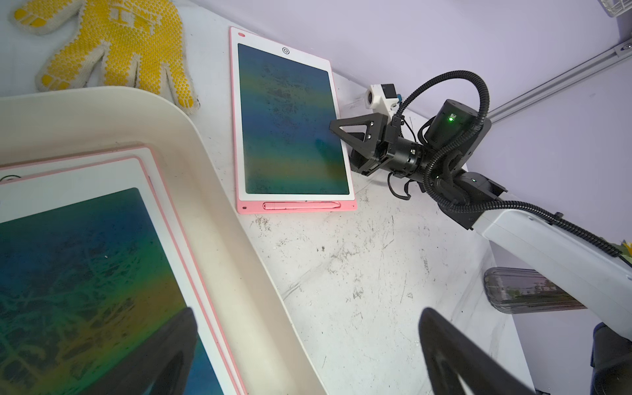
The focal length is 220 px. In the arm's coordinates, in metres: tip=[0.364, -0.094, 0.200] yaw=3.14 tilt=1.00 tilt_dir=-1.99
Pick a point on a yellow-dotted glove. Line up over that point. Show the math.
Yellow-dotted glove: at (128, 32)
Where the gripper would land: (222, 307)
Gap right in the image ≈ -0.151 m
Gap up in the image ≈ 0.281 m
Image right, in the arm's axes = (cos(yaw), sin(yaw)) = (cos(3.14), sin(3.14)) = (-1.000, 0.002)
Image up, in the arm's axes = (-sin(yaw), cos(yaw)) = (-0.002, -1.000)
Move = gap right · image right + gap up · image up = -0.151 · (-1.000, 0.002) + 0.281 · (-0.002, -1.000) = (0.150, -0.281) m
New position = tip + move = (0.364, -0.094) + (0.150, -0.281) = (0.514, -0.375) m
Distance to move = √(0.150² + (-0.281)²) = 0.319 m
Lined up to begin with (within 0.02 m)? 0.319 ≥ 0.02, so no
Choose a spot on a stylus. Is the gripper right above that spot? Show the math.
Stylus: at (271, 204)
Where the gripper would land: (222, 307)
Gap right in the image ≈ 0.045 m
Gap up in the image ≈ 0.118 m
Image right, in the arm's axes = (cos(yaw), sin(yaw)) = (cos(3.14), sin(3.14)) = (-1.000, 0.002)
Image up, in the arm's axes = (-sin(yaw), cos(yaw)) = (-0.002, -1.000)
Move = gap right · image right + gap up · image up = 0.045 · (-1.000, 0.002) + 0.118 · (-0.002, -1.000) = (-0.045, -0.118) m
New position = tip + move = (0.364, -0.094) + (-0.045, -0.118) = (0.319, -0.212) m
Distance to move = √((-0.045)² + (-0.118)²) = 0.126 m
Lined up (within 0.02 m)? 0.126 ≥ 0.02, so no
